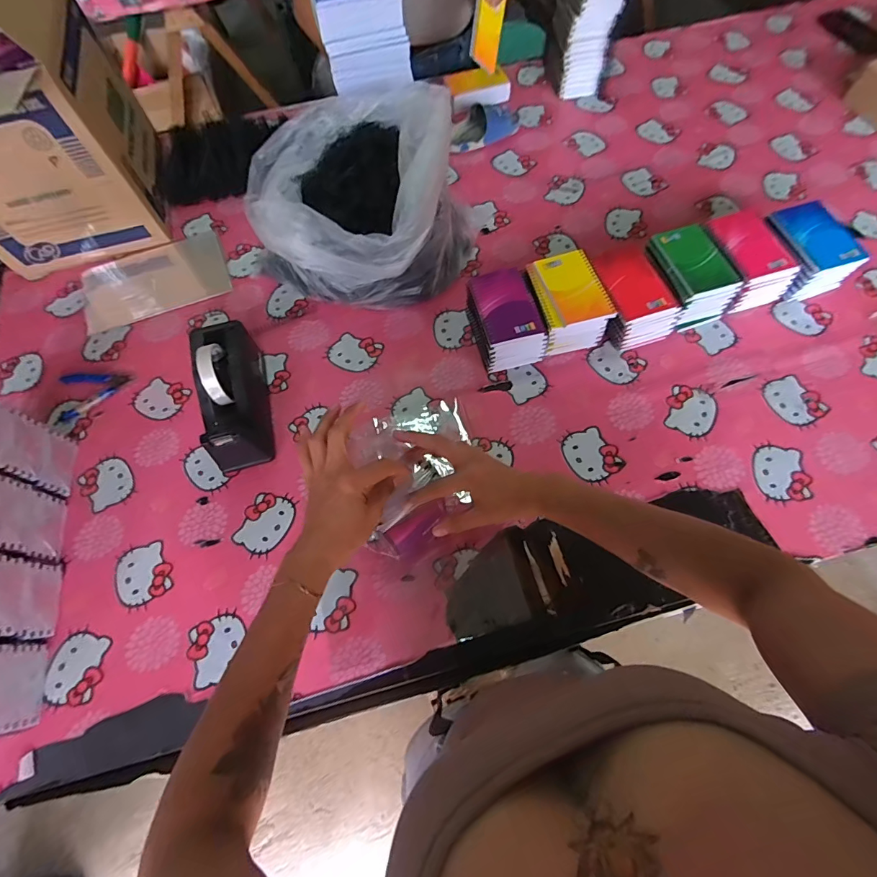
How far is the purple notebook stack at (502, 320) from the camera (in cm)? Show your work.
Edges: (492, 272), (519, 367)
Actual span ≈ 15.5 cm
Span in pixels = sqrt((519 - 492)^2 + (367 - 272)^2) = 99 px
Focal length ≈ 440 px
Distance = focal length * actual span / span in pixels = 440 * 15.5 / 99 = 68.9 cm
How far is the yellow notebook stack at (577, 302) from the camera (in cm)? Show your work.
Edges: (563, 253), (587, 349)
Actual span ≈ 15.6 cm
Span in pixels = sqrt((587 - 563)^2 + (349 - 253)^2) = 99 px
Distance = focal length * actual span / span in pixels = 440 * 15.6 / 99 = 69.3 cm
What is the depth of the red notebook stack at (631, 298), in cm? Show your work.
Edges: (624, 247), (651, 343)
Actual span ≈ 15.8 cm
Span in pixels = sqrt((651 - 624)^2 + (343 - 247)^2) = 100 px
Distance = focal length * actual span / span in pixels = 440 * 15.8 / 100 = 69.5 cm
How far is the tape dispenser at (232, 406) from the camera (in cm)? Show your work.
Edges: (223, 322), (241, 470)
Actual span ≈ 21.4 cm
Span in pixels = sqrt((241 - 223)^2 + (470 - 322)^2) = 149 px
Distance = focal length * actual span / span in pixels = 440 * 21.4 / 149 = 63.2 cm
